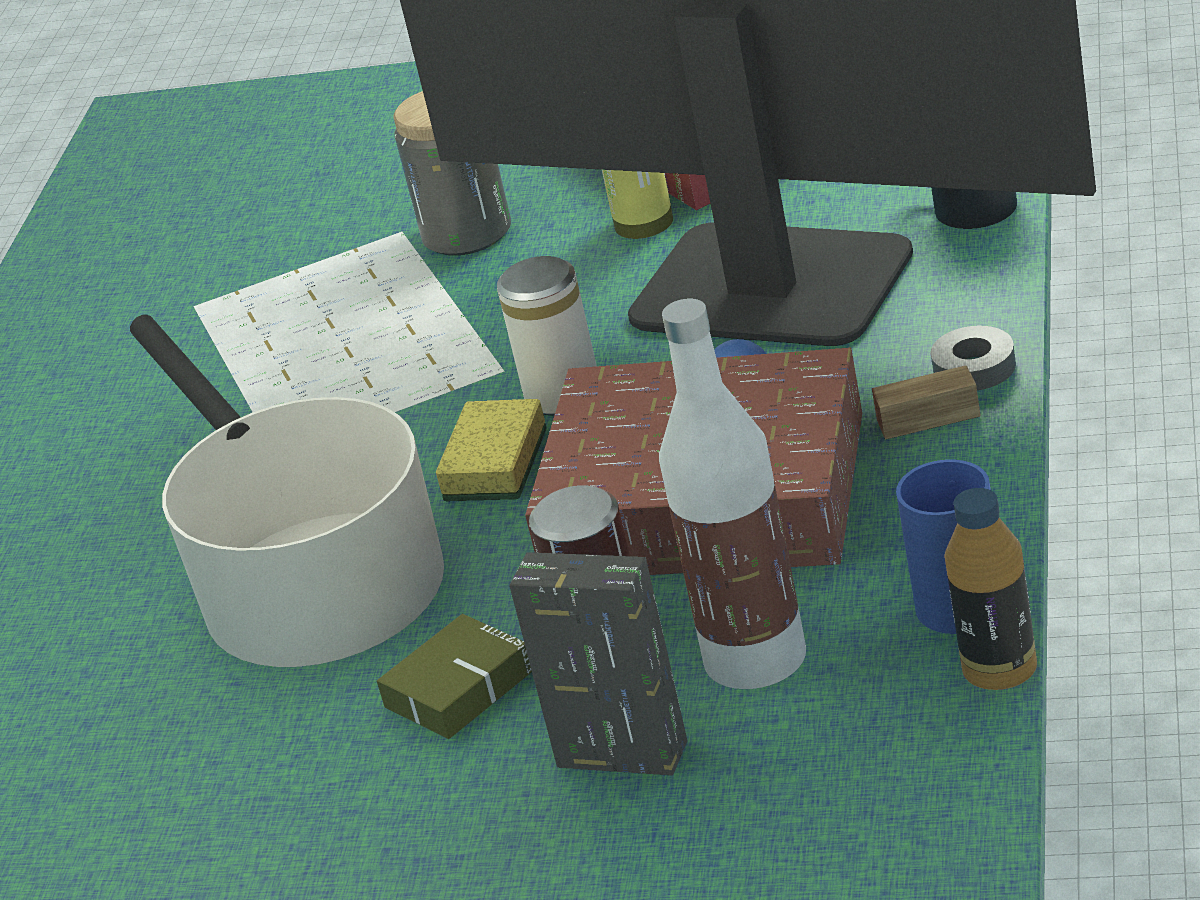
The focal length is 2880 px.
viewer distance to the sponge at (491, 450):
2.34 metres.
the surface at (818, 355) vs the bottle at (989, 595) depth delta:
0.32 metres.
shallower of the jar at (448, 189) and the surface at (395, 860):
The surface at (395, 860).
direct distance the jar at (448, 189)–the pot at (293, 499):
0.42 metres.
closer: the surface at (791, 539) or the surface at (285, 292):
The surface at (791, 539).
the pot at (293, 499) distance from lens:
2.34 metres.
